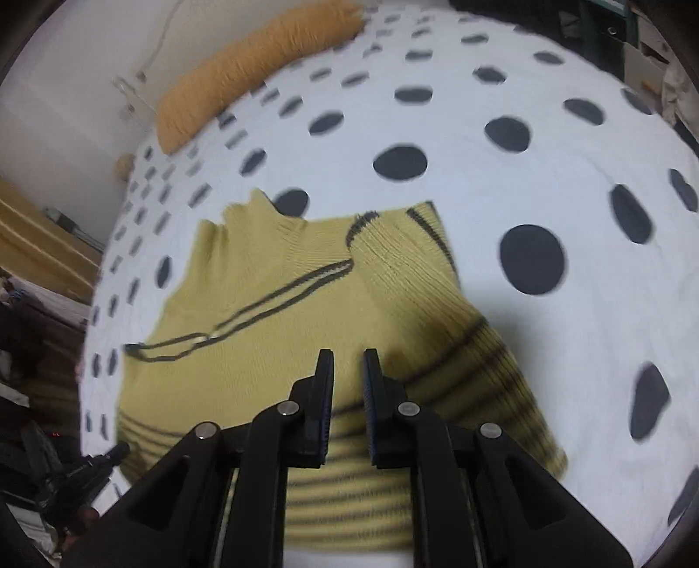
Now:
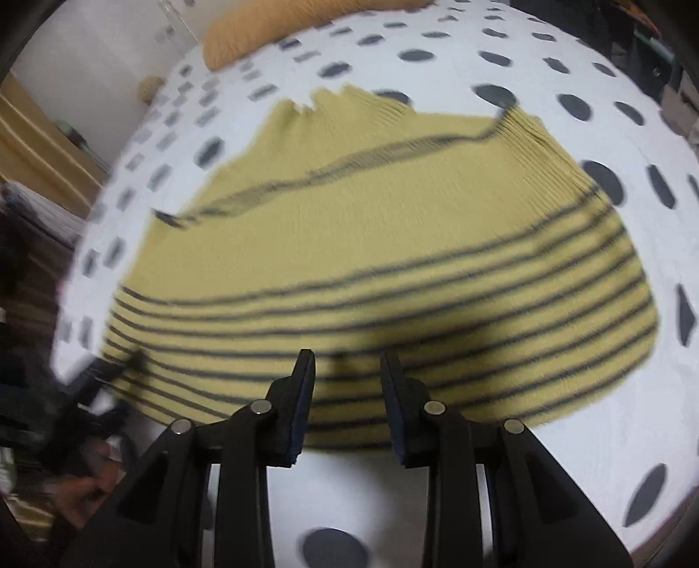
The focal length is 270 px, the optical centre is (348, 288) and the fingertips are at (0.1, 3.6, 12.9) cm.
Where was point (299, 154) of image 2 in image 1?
[218, 292]
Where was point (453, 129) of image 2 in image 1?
[338, 250]
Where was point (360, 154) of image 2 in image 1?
[260, 296]
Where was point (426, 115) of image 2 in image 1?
[319, 225]
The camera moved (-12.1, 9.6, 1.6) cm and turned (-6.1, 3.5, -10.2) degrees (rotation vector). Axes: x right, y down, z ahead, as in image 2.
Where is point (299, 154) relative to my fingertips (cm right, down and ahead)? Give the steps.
In image 1: (218, 292)
Lens distortion: too large to triangulate
Depth by eye ≈ 28.2 cm
Right of the camera ≈ -5.7 cm
Down from the camera ≈ -15.6 cm
From the fingertips = (right, down, depth) - fingertips = (-5.7, -15.6, 28.2) - (0.1, 3.6, 12.9) = (-5.8, -19.2, 15.3) cm
If I closed now, would that point be between the fingertips? no
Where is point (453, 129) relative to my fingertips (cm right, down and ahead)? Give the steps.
In image 1: (338, 250)
Lens distortion: too large to triangulate
Depth by eye ≈ 22.1 cm
Right of the camera ≈ 10.5 cm
Down from the camera ≈ -15.9 cm
From the fingertips = (right, down, depth) - fingertips = (10.5, -15.9, 22.1) - (0.1, 3.6, 12.9) = (10.4, -19.5, 9.2) cm
If I closed now, would that point be between the fingertips? no
